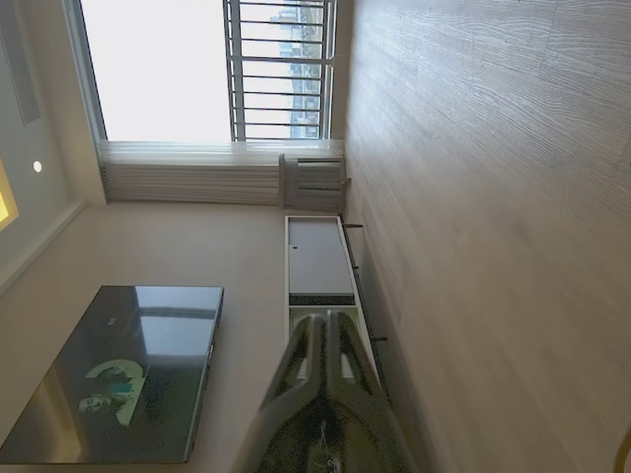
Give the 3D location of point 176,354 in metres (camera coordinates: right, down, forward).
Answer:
(-0.667, 0.571, 2.181)

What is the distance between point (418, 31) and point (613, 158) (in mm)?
1226

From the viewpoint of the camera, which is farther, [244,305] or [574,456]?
[244,305]

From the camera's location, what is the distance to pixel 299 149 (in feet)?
12.554

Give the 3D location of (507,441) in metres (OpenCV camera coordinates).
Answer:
(0.449, 0.478, 1.035)

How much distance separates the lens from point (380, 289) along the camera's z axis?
2.475 metres

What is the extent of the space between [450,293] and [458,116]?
53.6cm

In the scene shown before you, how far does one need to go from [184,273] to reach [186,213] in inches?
37.08

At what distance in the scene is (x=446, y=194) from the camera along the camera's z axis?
1.441m

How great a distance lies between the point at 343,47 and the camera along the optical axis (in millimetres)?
3594

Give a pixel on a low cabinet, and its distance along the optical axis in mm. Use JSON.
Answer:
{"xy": [319, 258], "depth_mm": 2431}

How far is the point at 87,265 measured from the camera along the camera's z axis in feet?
10.267

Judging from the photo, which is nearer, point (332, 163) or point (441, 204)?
point (441, 204)

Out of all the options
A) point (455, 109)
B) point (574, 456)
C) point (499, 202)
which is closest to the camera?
point (574, 456)

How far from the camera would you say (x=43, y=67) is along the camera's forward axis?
11.389 feet

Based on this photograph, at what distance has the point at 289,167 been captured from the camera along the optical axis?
3646 millimetres

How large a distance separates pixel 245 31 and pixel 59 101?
1561 mm

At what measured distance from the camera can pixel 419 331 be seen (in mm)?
1760
